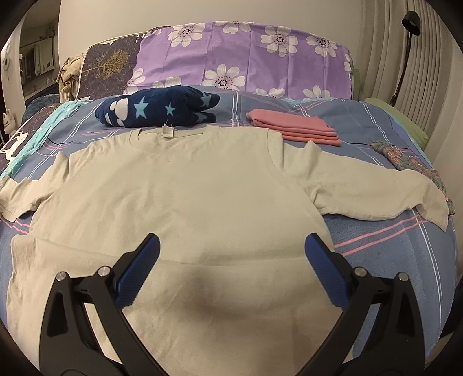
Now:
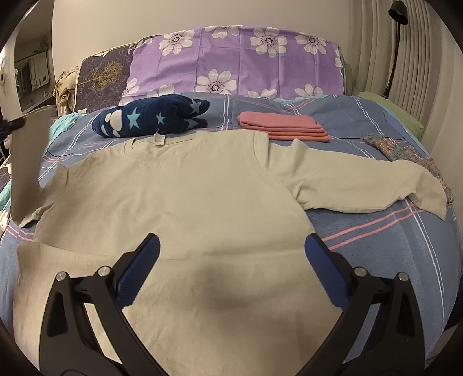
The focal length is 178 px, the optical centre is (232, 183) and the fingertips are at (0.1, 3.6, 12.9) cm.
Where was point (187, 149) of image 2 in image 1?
[197, 143]
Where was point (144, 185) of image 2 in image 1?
[151, 179]
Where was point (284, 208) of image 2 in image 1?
[300, 212]
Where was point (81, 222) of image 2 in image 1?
[81, 216]
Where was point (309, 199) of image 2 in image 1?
[325, 204]
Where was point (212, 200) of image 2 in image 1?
[225, 199]
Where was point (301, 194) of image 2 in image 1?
[318, 198]
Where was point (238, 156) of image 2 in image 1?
[251, 154]
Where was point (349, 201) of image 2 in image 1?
[362, 208]
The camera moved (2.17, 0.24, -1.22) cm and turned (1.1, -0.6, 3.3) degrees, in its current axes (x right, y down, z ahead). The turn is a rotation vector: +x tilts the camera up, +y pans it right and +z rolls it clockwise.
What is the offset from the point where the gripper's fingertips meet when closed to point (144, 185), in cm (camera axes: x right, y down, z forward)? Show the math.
Same point in image 1: (151, 179)
Lens distortion: small
With the camera's turn undone = (151, 179) rotated by (-1.1, 0.6, -3.3) degrees = (153, 187)
Shift in x = 153 - 144 = 9 px, too small to triangulate
Depth by eye: about 25.0 cm
Right of the camera: about -13.4 cm
Down from the camera: about 0.2 cm
From the fingertips = (right, down, depth) - fingertips = (-13.4, 0.2, 25.0) - (0.1, 3.6, 12.9) = (-13.5, -3.4, 12.1) cm
Between the fingers? no
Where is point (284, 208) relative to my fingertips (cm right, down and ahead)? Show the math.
Same point in image 1: (300, 212)
Lens distortion: too large to triangulate
Depth by eye: about 20.5 cm
Right of the camera: about 6.2 cm
Down from the camera: about 3.0 cm
From the fingertips = (right, down, depth) - fingertips = (6.2, 3.0, 20.5) - (0.1, 3.6, 12.9) = (6.1, -0.6, 7.6) cm
Between the fingers? no
